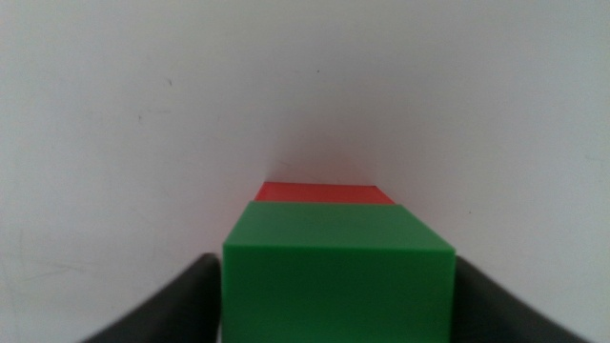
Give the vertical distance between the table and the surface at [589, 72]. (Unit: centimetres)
It's 0.0 centimeters up.
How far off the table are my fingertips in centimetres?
I'd estimate 6.5 centimeters.
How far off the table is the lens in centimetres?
It's 18.0 centimeters up.
